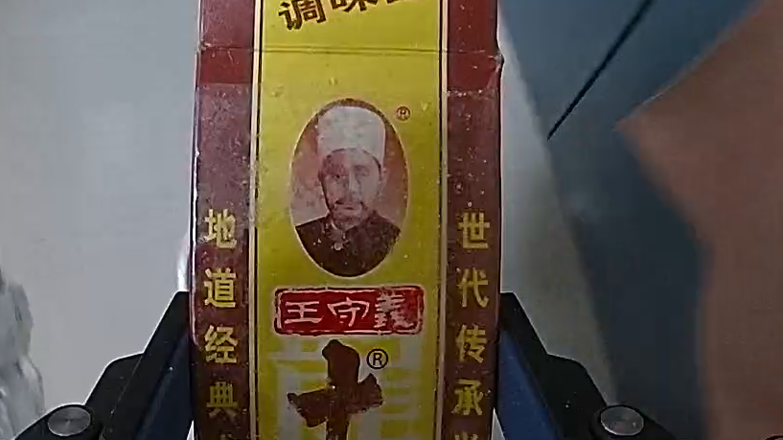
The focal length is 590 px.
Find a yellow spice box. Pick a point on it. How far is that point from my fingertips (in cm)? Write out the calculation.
Where the fingertips would meet: at (348, 318), depth ~ 12.9 cm
Yellow spice box: at (350, 71), depth ~ 10.8 cm
Forward = object depth - fingertip depth = 10.8 - 12.9 = -2.1 cm
Right of the fingertips ~ 0.0 cm
Down from the fingertips ~ -5.2 cm
Total distance = sqrt(forward**2 + right**2 + down**2) = sqrt((-2.1)**2 + 0.0**2 + (-5.2)**2) = 5.6 cm
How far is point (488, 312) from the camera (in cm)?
10.5
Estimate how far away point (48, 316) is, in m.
0.903
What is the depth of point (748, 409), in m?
0.209
